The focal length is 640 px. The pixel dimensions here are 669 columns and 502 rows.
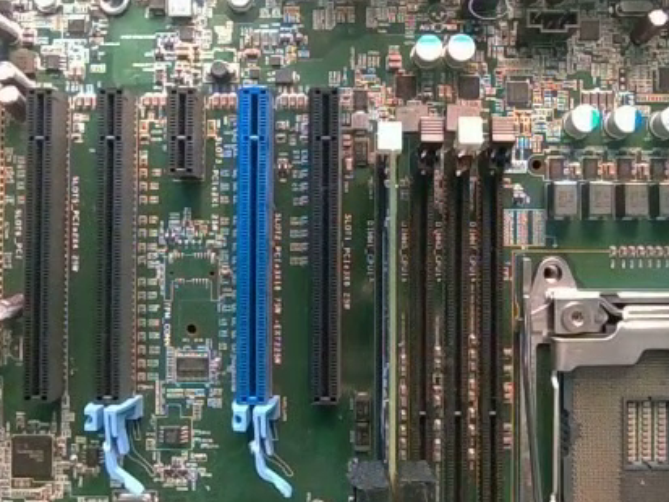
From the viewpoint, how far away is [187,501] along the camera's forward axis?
0.192 meters

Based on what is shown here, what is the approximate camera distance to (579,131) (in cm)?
18.1

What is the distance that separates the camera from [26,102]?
18.4 cm

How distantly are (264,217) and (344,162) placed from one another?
0.029 meters

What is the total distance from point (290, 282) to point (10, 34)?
111 mm

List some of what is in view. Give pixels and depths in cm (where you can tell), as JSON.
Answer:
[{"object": "empty CPU socket", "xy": [648, 421], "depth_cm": 18.5}, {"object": "ram", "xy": [386, 323]}]

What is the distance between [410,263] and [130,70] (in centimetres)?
10.2

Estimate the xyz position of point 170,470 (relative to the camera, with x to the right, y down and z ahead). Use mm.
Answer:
(-48, 65, 192)

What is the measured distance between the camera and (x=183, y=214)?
0.631 feet

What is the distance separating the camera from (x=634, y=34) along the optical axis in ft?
0.606

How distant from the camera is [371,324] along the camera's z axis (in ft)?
0.624

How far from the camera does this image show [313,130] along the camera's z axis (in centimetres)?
18.2

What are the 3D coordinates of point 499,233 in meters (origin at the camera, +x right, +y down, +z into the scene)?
(0.048, -0.005, 0.184)

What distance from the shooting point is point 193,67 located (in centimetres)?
19.2

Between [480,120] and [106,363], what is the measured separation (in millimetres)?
125
